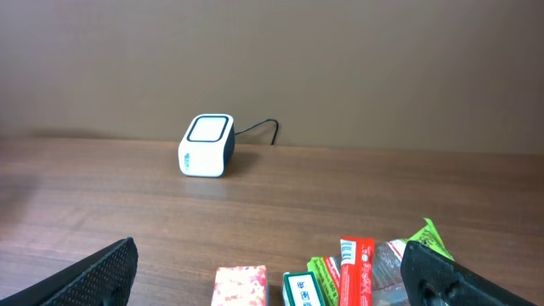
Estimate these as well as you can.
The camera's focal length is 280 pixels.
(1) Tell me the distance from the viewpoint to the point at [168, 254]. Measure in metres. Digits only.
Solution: 0.349
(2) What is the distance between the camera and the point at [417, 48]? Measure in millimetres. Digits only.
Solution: 509
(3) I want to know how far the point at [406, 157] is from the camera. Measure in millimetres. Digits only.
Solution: 559
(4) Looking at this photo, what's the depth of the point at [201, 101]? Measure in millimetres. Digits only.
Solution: 641
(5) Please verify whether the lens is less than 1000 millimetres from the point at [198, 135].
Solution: yes
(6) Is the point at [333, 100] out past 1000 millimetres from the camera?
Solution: no
